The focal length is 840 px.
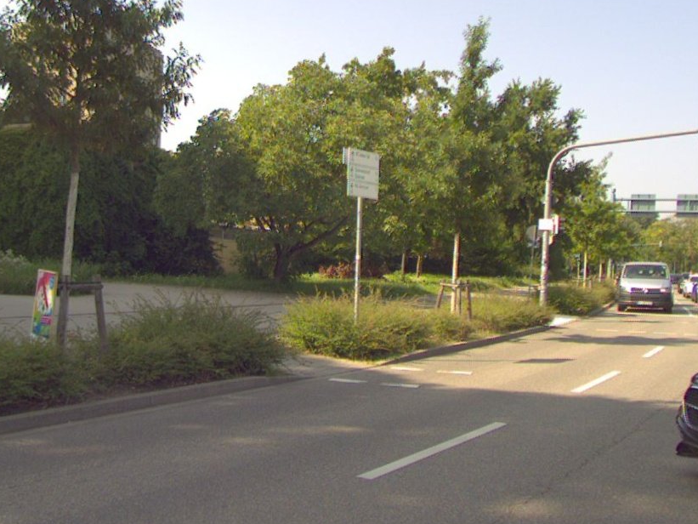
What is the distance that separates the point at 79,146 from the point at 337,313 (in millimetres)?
6322

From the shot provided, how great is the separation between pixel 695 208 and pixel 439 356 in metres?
62.8

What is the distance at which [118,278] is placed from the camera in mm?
30869

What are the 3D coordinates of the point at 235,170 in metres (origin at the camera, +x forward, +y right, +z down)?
(27.51, -3.71, -2.88)

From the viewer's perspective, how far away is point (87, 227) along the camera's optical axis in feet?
103

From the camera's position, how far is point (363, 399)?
9.57m

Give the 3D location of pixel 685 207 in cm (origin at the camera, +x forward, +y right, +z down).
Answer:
(7235, 2565, -407)

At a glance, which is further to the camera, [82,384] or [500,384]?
[500,384]

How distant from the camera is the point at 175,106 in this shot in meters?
9.06

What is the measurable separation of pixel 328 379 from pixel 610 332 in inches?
508

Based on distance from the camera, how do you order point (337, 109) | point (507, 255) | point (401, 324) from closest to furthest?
point (401, 324) → point (337, 109) → point (507, 255)

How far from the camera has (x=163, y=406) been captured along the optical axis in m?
8.45

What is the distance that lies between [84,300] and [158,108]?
12359 mm

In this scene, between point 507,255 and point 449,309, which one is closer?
point 449,309

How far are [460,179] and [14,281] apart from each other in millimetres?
11577

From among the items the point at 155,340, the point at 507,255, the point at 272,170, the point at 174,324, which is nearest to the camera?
the point at 155,340

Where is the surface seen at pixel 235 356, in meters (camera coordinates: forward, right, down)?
(10.66, -1.43, 1.16)

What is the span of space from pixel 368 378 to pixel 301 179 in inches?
689

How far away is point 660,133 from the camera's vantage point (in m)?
27.0

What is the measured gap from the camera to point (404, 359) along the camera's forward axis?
1417cm

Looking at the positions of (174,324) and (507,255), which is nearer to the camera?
(174,324)

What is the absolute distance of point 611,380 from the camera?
1243 centimetres

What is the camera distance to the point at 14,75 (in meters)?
7.64
